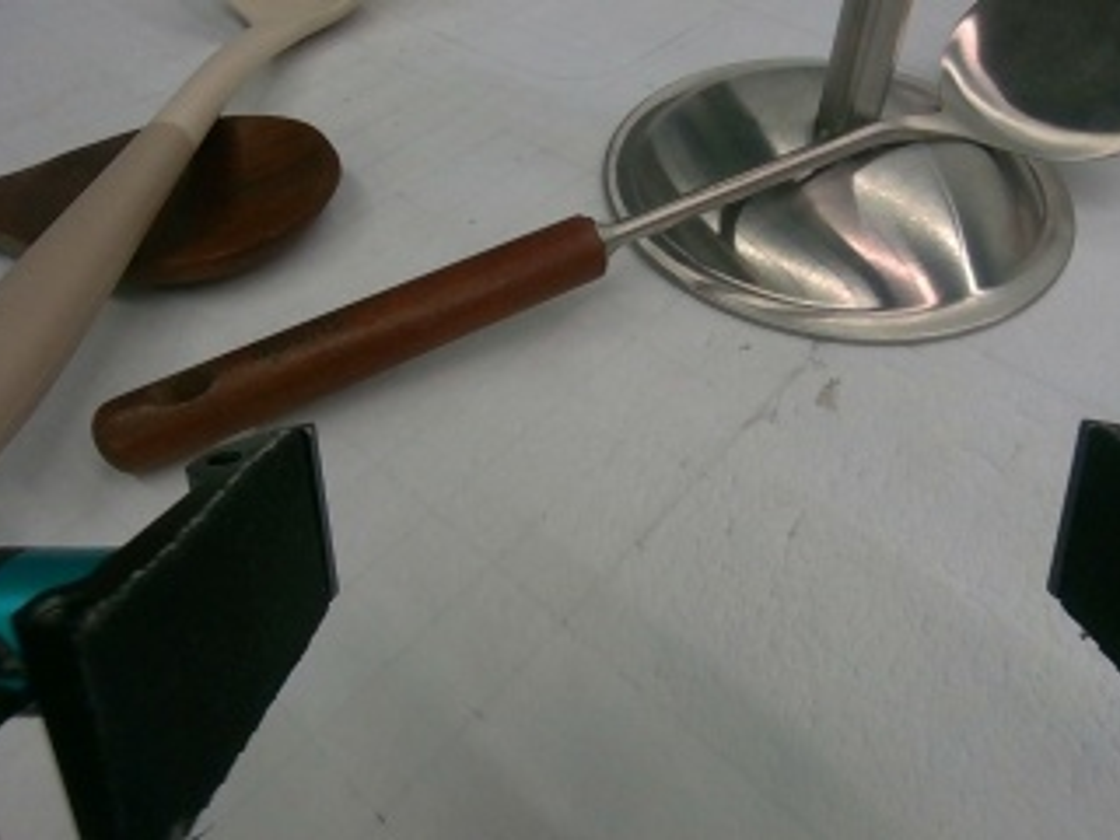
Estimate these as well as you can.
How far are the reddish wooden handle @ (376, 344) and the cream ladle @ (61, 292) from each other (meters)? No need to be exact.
About 0.07 m
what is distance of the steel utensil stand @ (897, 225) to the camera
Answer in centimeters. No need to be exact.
About 22 cm
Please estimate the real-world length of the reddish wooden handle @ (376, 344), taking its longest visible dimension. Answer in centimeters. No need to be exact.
About 13 cm
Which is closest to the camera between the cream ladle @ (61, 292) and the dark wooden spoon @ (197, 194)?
The cream ladle
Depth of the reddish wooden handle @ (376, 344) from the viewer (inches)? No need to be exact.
About 7 in
